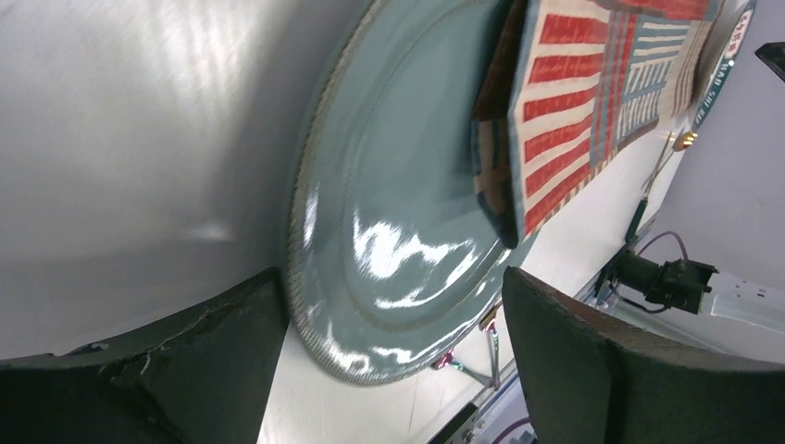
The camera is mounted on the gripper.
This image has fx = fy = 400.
How big is the sideways gap from the hand to the teal plate located at x=399, y=256, and which way? (Unit: cm)
=> right by 0.2 cm
How far from the camera would you say the teal plate located at x=399, y=256 is? (Unit: cm)
=> about 19.4 cm
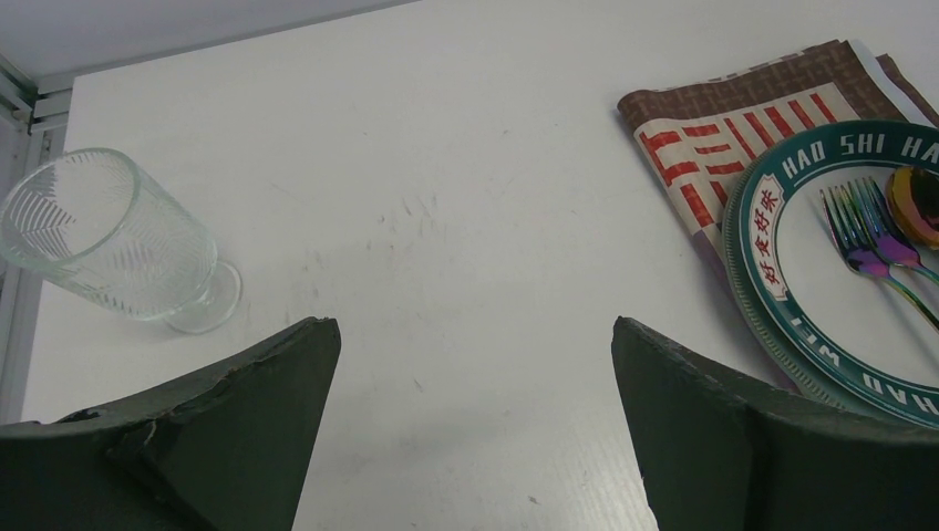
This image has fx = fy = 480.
How big is the sideways gap from the hand to the plate located at x=849, y=326, and which way? (Unit: cm)
=> right by 21.3 cm
How far from the camera would you say the plate located at x=849, y=326 is? (Unit: cm)
=> about 26.9 cm
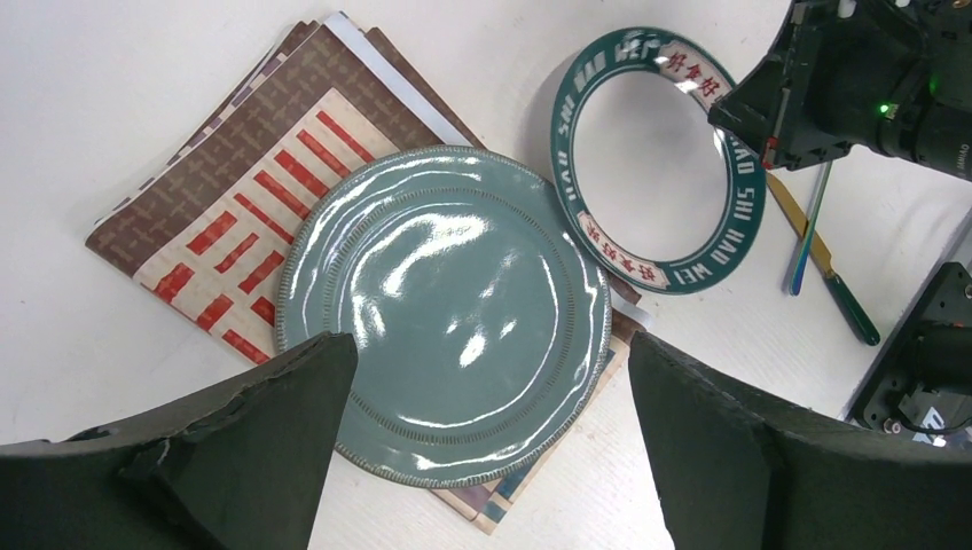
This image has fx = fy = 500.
How big is the sideways gap from the hand to the teal plate located at x=440, y=268, and which way? (Unit: cm)
=> left by 3.6 cm
How far from the camera would you say the teal plate located at x=440, y=268 is? (Unit: cm)
=> about 33.9 cm
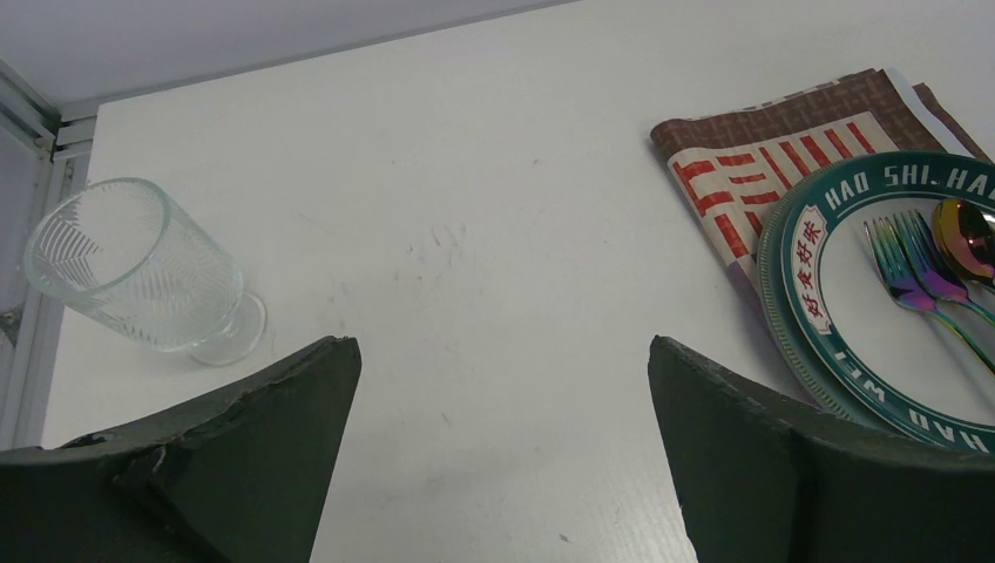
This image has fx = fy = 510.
How big is the sideways gap from the hand to the plate located at x=893, y=357, and which way? (Unit: cm)
=> right by 21.8 cm
How far from the camera would you say the plate located at x=893, y=357 is? (Unit: cm)
=> about 28.0 cm
